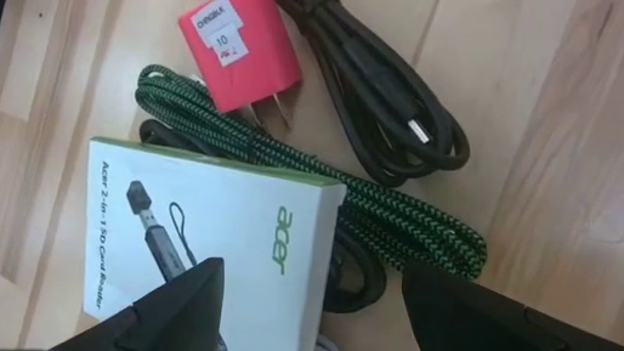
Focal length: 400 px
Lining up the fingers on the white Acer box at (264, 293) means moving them 1.5 cm to the left and 1.6 cm down.
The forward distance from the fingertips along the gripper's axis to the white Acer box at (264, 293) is 1.4 cm.
